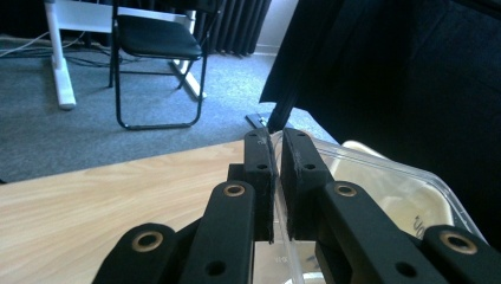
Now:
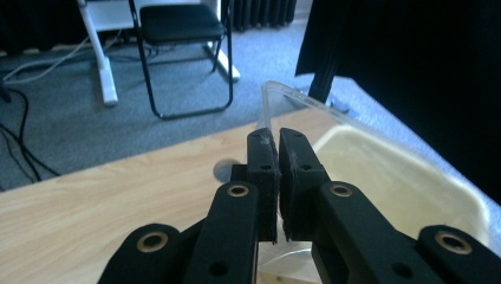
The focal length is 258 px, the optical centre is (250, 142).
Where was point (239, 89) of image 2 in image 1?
[204, 108]
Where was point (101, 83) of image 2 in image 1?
[56, 83]
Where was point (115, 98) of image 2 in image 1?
[73, 102]
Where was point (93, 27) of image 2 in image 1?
[57, 25]
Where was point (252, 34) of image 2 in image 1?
[216, 59]
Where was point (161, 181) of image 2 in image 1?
[186, 180]
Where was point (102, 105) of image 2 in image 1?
[56, 108]
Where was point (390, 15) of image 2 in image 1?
[343, 62]
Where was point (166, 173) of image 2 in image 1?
[189, 173]
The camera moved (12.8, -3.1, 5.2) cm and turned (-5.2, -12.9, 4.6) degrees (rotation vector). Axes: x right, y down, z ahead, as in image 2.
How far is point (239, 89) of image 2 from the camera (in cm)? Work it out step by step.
Same point in image 1: (204, 108)
Lens distortion: small
Corrected for the turn = (204, 108) rotated by (5.2, 12.9, -4.6) degrees = (259, 86)
Shift in x = 259 - 239 = 20 px
Pixels from centre = 259 - 250 = 9 px
Depth = (focal length * move right - pixels from centre * move ahead) / shift = (258 * 12.8 - 9 * 5.2) / 20 = (3302.4 - 46.8) / 20 = 3255.6 / 20 = 162.8 cm
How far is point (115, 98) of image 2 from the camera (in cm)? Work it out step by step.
Same point in image 1: (73, 102)
Lens distortion: small
Corrected for the turn = (73, 102) rotated by (5.2, 12.9, -4.6) degrees = (143, 94)
Shift in x = 143 - 115 = 28 px
Pixels from centre = 143 - 250 = -107 px
Depth = (focal length * move right - pixels from centre * move ahead) / shift = (258 * 12.8 - (-107) * 5.2) / 28 = (3302.4 - (-556.4)) / 28 = 3858.8 / 28 = 137.8 cm
